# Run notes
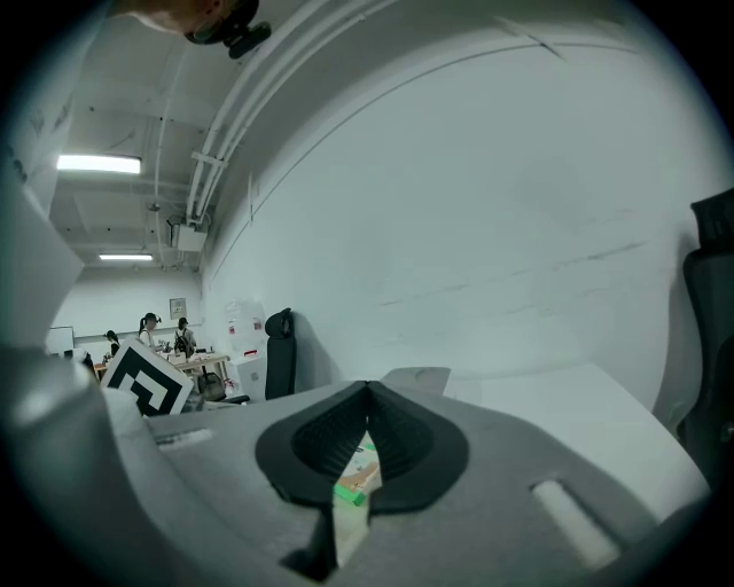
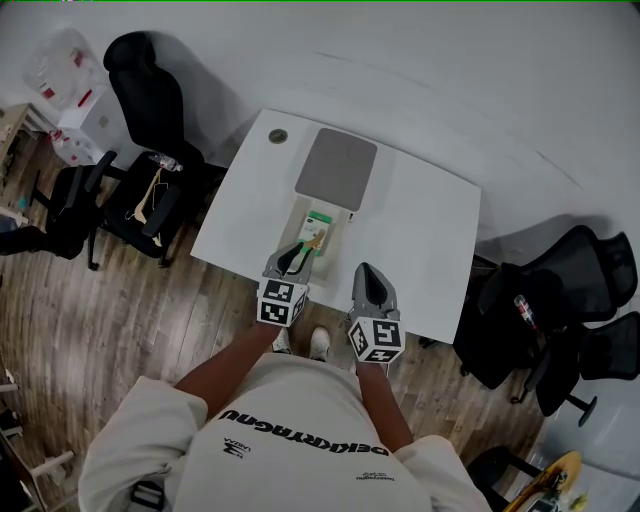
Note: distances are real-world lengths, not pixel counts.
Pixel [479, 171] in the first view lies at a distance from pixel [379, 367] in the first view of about 0.840 metres.
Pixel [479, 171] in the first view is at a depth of 0.451 metres.
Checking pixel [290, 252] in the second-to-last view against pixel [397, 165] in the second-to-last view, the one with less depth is pixel [397, 165] in the second-to-last view.
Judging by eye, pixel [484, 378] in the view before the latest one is 0.464 metres from the camera.
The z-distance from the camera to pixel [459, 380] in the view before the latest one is 0.508 metres.
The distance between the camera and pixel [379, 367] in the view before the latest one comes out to 0.701 metres.
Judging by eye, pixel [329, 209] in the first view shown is 0.835 metres from the camera.
